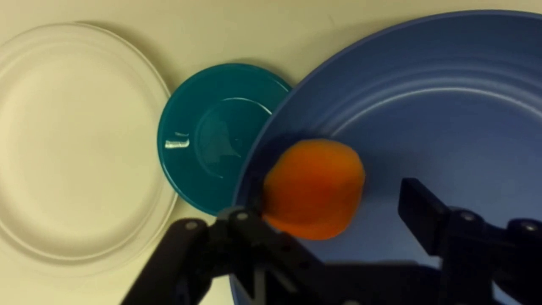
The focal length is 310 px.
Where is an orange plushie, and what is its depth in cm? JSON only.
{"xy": [317, 187], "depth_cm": 15.1}
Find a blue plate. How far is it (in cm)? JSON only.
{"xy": [457, 127], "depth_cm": 18.8}
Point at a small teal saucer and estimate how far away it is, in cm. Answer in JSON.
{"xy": [212, 140], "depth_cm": 20.4}
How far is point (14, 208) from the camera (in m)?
0.24
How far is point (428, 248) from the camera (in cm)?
13.3
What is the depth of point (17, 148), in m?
0.24
